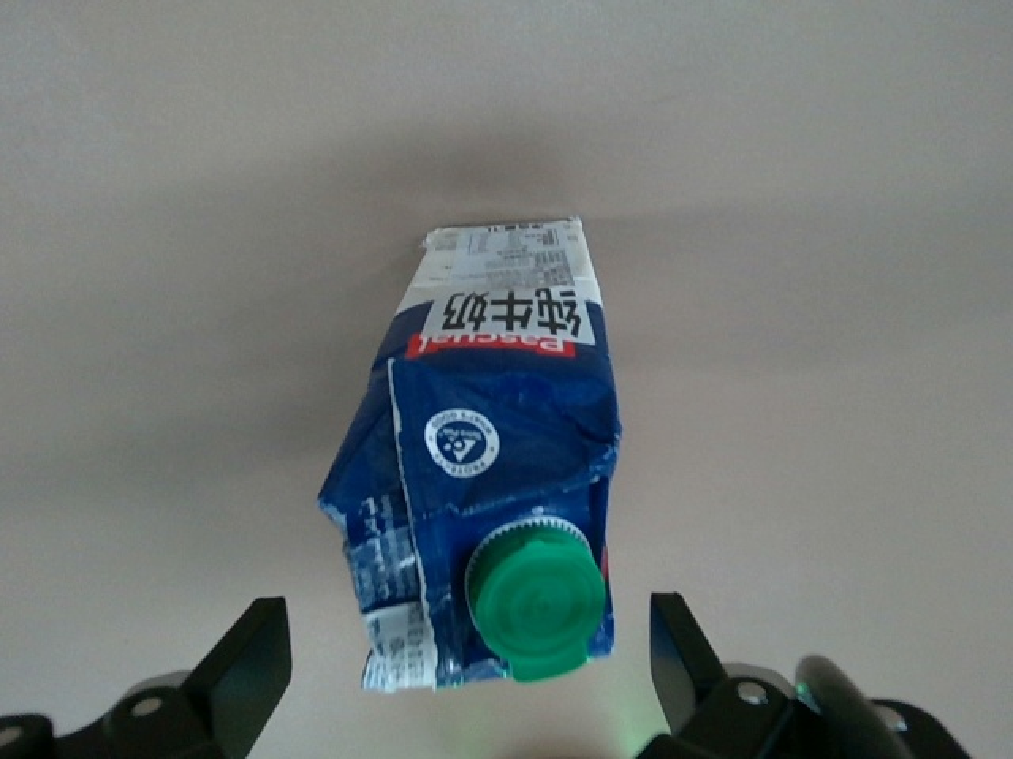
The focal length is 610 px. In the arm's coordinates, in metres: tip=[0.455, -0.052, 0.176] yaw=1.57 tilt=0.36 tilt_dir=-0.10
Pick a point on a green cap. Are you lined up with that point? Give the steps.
Green cap: at (532, 581)
Spot straight below the gripper: (469, 604)
Offset right in the image ≈ 0.017 m
Offset up in the image ≈ 0.029 m
Image right, in the arm's axes = (cos(yaw), sin(yaw)) = (cos(1.57), sin(1.57)) = (0.001, 1.000)
Image up, in the arm's axes = (-sin(yaw), cos(yaw)) = (-1.000, 0.001)
Move = offset right * image right + offset up * image up = 0.017 * (0.001, 1.000) + 0.029 * (-1.000, 0.001) = (-0.029, 0.017) m
New position = tip + move = (0.455, -0.052) + (-0.029, 0.017) = (0.426, -0.035) m
Length of the move = sqrt((-0.029)^2 + 0.017^2) = 0.034 m
Lined up (within 0.02 m)? 0.034 >= 0.02, so no
